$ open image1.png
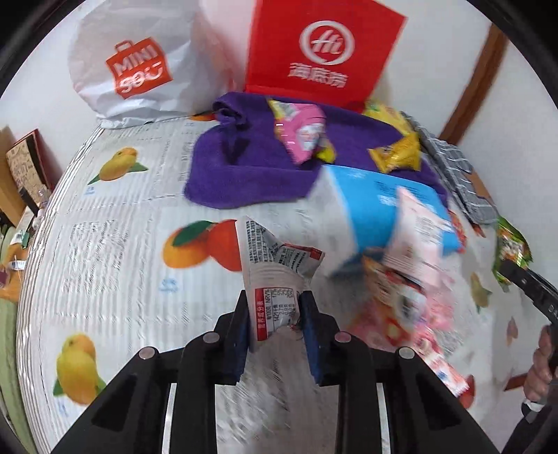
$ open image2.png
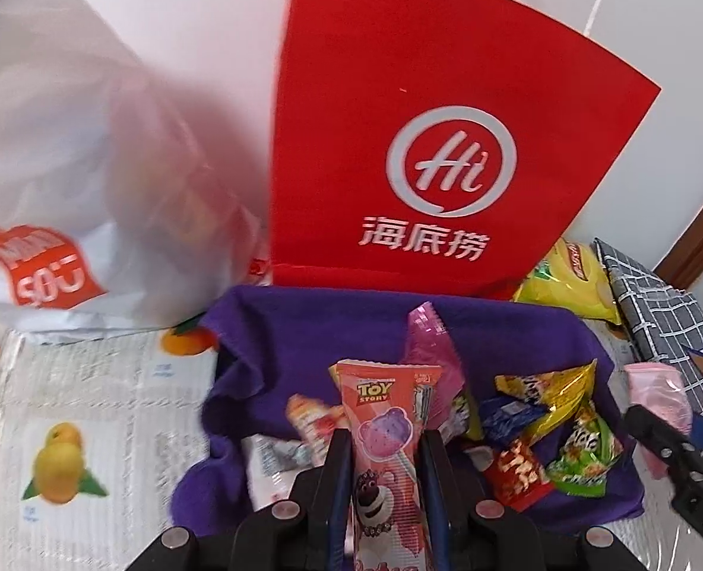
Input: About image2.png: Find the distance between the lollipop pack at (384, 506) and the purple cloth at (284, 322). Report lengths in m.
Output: 0.214 m
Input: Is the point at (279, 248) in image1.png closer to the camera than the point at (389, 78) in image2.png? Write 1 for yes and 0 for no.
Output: 1
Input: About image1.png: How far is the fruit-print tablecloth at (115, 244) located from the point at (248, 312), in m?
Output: 0.153 m
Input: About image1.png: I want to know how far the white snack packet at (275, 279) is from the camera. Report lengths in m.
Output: 0.112 m
